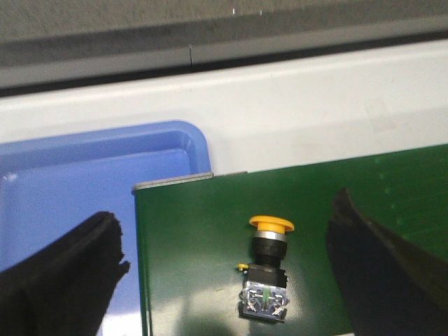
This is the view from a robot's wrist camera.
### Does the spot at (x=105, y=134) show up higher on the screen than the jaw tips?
yes

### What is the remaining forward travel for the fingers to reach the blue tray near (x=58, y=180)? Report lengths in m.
0.257

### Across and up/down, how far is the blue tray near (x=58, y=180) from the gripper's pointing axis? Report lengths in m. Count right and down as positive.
(-0.181, 0.091)

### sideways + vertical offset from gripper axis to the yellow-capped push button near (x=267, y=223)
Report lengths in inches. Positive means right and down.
(1.5, 3.2)

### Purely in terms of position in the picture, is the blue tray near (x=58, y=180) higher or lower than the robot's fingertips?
higher

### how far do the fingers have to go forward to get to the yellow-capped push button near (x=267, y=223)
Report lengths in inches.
5.9

